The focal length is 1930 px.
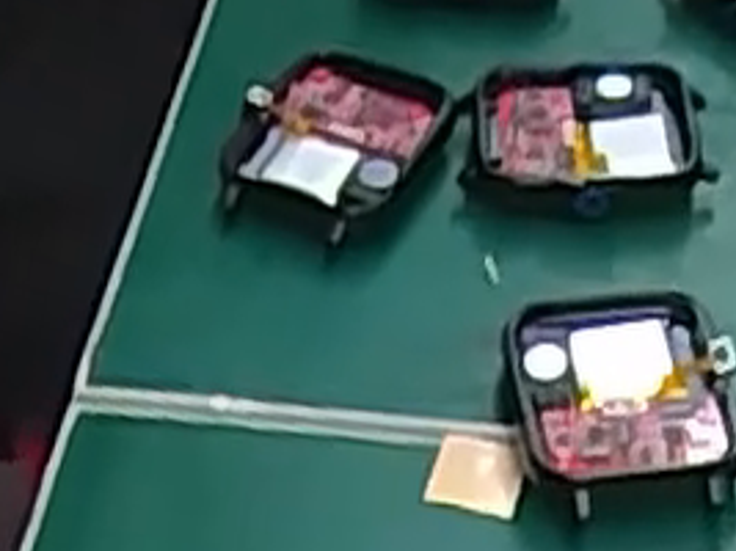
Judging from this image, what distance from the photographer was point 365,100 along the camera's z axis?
0.389 m

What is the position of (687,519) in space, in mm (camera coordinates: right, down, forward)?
(53, 40, 322)

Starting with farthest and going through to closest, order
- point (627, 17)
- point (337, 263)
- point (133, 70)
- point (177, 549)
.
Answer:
point (133, 70) > point (627, 17) > point (337, 263) > point (177, 549)

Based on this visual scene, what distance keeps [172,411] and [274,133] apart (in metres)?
0.070

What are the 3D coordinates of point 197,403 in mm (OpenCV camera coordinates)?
(-31, 23, 348)

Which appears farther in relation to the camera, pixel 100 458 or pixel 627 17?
pixel 627 17

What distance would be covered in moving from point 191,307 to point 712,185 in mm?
104

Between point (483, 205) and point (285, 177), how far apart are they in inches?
1.59

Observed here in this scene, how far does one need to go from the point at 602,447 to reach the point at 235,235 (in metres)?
0.089

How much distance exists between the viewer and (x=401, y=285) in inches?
14.39

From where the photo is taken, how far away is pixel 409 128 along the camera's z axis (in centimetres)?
38.5

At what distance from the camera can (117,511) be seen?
331 mm

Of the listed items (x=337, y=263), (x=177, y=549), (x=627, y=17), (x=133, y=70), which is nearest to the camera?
(x=177, y=549)

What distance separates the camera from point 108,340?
0.354 m

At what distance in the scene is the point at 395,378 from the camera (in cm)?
35.0

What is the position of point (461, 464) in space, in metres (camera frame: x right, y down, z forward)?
(0.016, 0.033, 0.336)

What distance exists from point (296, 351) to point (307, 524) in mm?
38

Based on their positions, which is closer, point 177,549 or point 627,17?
point 177,549

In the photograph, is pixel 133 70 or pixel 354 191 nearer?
pixel 354 191

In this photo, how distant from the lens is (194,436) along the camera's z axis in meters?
0.346

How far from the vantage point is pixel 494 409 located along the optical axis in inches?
13.56

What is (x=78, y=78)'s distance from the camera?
0.619m

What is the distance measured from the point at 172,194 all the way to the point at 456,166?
5.9cm
